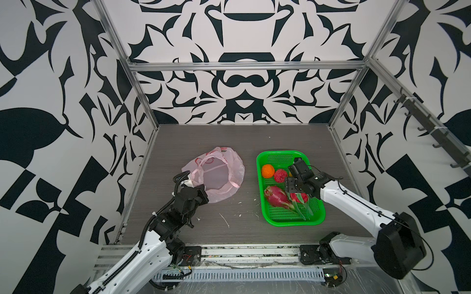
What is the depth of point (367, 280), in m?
0.70
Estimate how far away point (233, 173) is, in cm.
96.5
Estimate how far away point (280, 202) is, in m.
0.83
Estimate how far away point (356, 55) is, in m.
0.95
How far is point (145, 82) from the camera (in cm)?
104.8
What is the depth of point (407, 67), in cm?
74.2
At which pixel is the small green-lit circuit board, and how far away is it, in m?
(333, 277), 0.714 m
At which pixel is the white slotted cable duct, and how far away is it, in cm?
(293, 274), 71.7 cm
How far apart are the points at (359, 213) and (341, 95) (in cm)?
85.5
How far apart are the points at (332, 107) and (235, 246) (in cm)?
99.0
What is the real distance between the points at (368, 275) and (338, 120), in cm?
84.9
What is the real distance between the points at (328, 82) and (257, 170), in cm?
65.7
